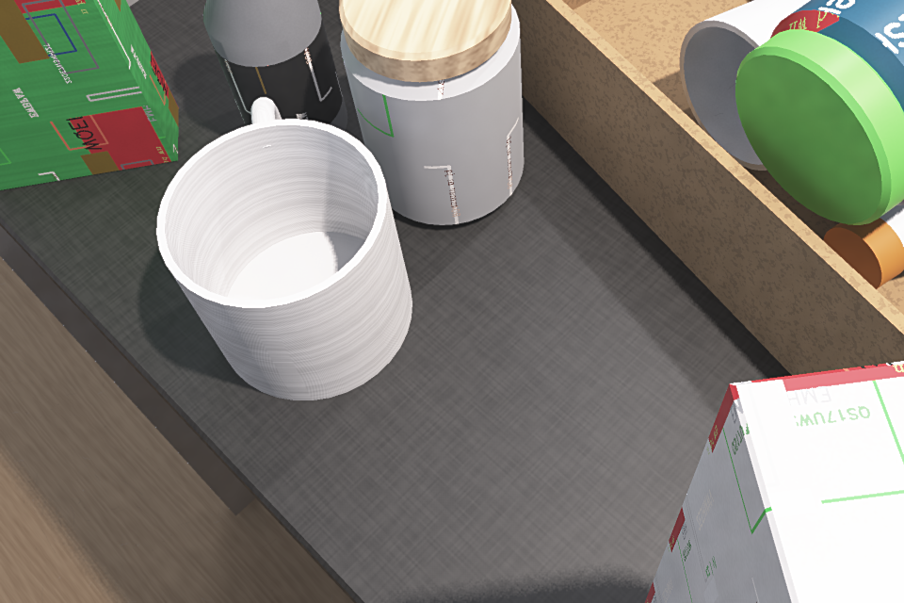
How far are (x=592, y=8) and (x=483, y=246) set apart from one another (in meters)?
0.159

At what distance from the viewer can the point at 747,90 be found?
1.133ft

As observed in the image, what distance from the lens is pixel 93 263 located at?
1.437ft

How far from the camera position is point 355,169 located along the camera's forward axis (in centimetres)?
37.5

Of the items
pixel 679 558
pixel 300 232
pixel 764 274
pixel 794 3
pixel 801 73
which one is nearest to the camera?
pixel 679 558

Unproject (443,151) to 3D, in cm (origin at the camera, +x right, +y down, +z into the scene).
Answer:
(-0.4, -6.1, 38.0)

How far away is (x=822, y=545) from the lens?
0.134 m

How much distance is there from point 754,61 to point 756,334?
116 millimetres

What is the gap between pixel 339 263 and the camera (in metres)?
0.421

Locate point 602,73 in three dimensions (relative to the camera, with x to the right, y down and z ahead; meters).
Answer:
(0.062, -0.094, 0.386)

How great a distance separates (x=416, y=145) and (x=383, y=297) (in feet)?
0.213

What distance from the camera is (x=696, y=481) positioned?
0.601 ft

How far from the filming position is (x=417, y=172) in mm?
394

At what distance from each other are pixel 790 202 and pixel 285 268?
0.230 meters

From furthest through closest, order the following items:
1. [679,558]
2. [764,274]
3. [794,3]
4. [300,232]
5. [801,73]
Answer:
[300,232] → [794,3] → [764,274] → [801,73] → [679,558]

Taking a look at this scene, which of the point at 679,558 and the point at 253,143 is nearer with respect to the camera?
the point at 679,558

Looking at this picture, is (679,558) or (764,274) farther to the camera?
(764,274)

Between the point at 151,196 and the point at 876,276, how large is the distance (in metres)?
0.330

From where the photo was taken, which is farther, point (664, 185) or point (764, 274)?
point (664, 185)

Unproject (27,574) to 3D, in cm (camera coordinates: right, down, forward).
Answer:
(-51.3, 33.0, 112.4)

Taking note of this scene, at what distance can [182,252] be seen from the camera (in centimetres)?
36.4

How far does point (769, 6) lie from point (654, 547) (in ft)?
0.745

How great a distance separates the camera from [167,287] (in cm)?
42.7
